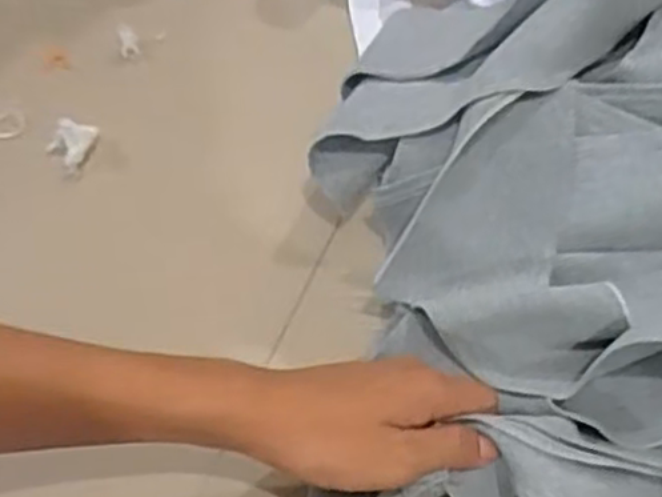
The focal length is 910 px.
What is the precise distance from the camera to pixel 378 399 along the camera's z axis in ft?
1.379

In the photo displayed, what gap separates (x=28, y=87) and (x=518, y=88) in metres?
0.334

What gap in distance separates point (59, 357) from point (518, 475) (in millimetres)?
222

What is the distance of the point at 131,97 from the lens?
64.3 cm

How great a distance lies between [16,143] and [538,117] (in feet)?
1.098

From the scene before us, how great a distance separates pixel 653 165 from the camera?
53.4 centimetres

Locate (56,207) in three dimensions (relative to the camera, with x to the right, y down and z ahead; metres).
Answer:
(-0.173, -0.024, 0.607)

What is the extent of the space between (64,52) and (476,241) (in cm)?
32.2

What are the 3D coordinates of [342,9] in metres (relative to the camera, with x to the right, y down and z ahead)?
(0.010, -0.163, 0.668)

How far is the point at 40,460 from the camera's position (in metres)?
0.516

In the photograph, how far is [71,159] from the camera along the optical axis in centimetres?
61.4

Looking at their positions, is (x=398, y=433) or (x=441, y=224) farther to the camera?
(x=441, y=224)

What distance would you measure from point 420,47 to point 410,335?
0.661 feet

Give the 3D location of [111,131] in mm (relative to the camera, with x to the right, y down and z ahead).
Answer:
(-141, -73, 624)

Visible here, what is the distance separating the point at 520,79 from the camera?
0.526m

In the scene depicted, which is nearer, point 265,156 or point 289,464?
point 289,464

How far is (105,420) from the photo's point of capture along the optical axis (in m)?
0.405

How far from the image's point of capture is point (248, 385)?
419mm

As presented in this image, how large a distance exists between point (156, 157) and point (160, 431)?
0.252 metres

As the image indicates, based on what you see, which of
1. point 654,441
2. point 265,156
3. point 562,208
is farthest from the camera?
point 265,156

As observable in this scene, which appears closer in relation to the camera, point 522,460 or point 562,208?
point 522,460

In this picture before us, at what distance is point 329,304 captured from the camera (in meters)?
0.552

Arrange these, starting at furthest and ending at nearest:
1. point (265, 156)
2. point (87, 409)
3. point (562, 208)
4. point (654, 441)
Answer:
1. point (265, 156)
2. point (562, 208)
3. point (654, 441)
4. point (87, 409)
